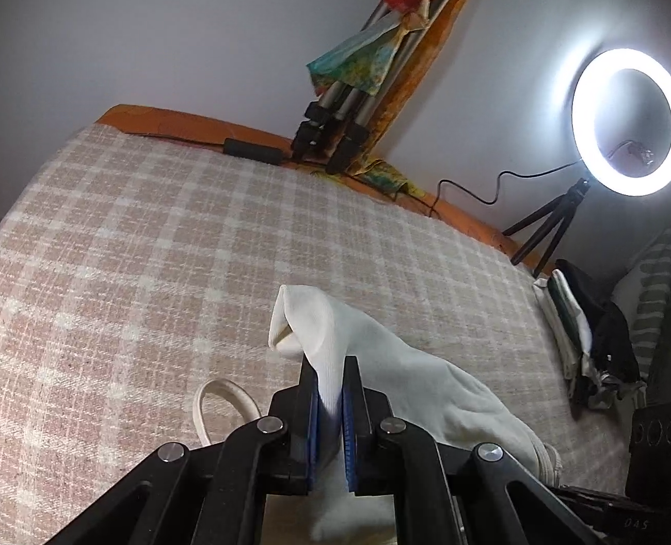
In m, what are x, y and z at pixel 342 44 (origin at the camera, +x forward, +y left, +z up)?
(0.253, -0.010, 0.224)

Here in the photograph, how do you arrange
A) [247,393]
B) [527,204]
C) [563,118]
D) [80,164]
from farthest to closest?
1. [527,204]
2. [563,118]
3. [80,164]
4. [247,393]

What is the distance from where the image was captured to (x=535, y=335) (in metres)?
0.392

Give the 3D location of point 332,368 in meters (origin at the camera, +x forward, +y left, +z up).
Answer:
(0.096, 0.001, -0.030)

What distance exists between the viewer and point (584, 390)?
332 millimetres

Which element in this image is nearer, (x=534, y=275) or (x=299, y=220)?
(x=299, y=220)

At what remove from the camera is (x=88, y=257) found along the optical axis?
18.1 centimetres

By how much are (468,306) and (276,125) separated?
0.336 m

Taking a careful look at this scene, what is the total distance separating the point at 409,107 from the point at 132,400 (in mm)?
438

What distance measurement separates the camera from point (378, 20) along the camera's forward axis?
0.815 feet

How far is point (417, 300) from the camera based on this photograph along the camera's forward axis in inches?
11.93

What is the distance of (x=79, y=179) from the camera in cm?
21.2

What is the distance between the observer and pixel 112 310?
17.0 centimetres

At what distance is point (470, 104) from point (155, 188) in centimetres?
40.8

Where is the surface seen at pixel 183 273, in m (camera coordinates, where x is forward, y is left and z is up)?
(0.212, 0.111, -0.001)

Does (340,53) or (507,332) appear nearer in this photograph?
(340,53)

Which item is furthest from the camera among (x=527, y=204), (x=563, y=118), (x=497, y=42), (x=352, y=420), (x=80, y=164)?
(x=527, y=204)

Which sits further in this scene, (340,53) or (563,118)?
(563,118)

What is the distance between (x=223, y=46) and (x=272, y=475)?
413 mm

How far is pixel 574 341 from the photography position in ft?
1.210

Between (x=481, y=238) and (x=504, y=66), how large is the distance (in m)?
0.284

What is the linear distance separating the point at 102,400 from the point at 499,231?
648 mm

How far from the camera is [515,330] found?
370 millimetres
